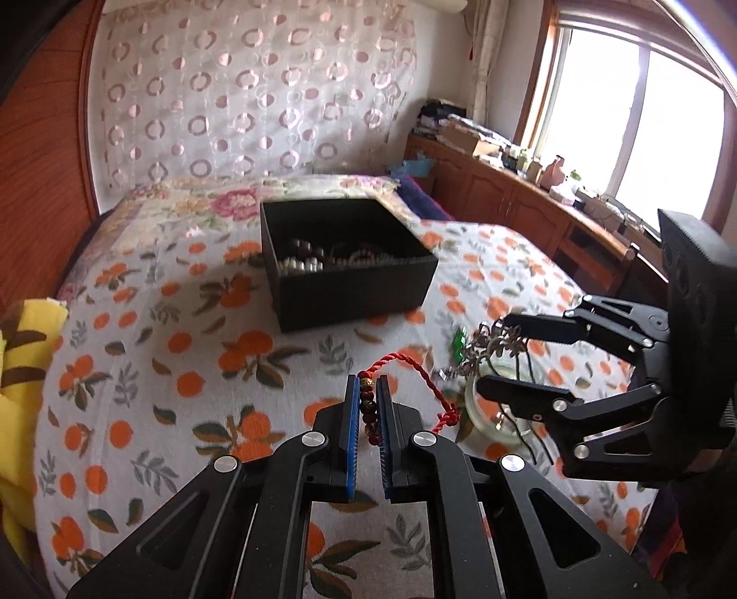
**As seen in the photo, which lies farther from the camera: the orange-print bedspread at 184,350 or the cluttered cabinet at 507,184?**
That would be the cluttered cabinet.

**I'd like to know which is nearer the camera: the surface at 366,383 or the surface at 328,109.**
The surface at 366,383 is closer.

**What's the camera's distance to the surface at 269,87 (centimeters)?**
Somewhere near 135.0 centimetres.

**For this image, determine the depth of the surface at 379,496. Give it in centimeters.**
It's about 13.7 centimetres away.

